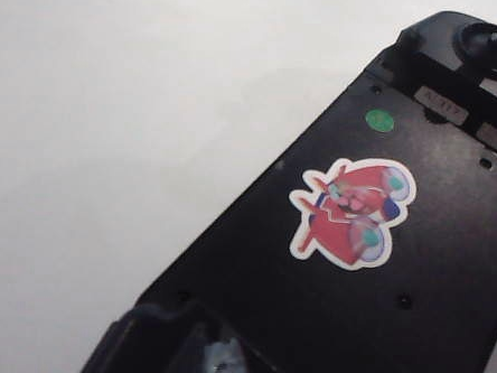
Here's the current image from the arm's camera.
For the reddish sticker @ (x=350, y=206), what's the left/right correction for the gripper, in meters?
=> 0.037 m to the right, roughly.
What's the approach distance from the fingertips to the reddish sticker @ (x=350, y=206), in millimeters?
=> 63 mm in the pointing direction.
